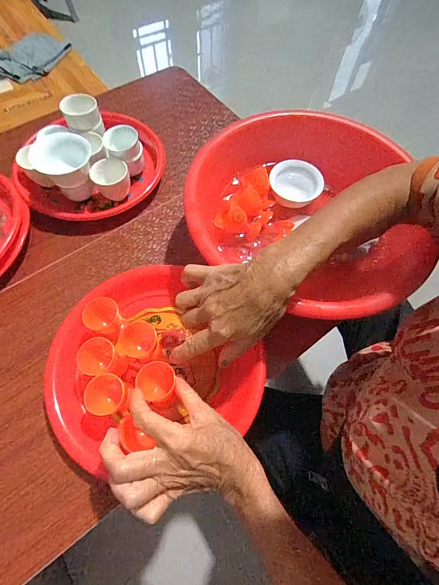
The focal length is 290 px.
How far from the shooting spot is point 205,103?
60.0cm

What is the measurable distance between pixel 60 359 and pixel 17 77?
69.9cm

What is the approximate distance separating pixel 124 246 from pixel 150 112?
311 mm

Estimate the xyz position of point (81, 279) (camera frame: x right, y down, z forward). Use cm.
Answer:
(-20.4, -1.9, 43.0)

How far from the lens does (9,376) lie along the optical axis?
1.214 feet

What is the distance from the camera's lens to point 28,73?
66.7 centimetres

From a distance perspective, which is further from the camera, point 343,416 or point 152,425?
point 343,416

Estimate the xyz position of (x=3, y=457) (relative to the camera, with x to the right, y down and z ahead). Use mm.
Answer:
(-246, 188, 333)

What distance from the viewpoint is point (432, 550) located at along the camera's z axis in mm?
219

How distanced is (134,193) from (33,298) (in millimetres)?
226

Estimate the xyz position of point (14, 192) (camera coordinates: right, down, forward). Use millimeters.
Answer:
(-311, -152, 443)

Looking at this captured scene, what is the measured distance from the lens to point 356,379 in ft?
1.469

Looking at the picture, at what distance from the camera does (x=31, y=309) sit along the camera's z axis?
1.342ft

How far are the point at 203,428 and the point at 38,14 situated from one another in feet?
3.537

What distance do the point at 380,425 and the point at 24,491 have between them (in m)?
0.388

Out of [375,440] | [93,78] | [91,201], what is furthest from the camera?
[93,78]

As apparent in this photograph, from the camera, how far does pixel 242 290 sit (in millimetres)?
269

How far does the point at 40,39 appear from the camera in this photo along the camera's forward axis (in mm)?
690

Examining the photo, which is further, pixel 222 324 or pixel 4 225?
pixel 4 225

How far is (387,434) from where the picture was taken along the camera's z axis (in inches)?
11.17

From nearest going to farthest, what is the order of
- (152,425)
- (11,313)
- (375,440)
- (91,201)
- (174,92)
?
(152,425) → (375,440) → (11,313) → (91,201) → (174,92)

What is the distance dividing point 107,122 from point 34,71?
32.2cm
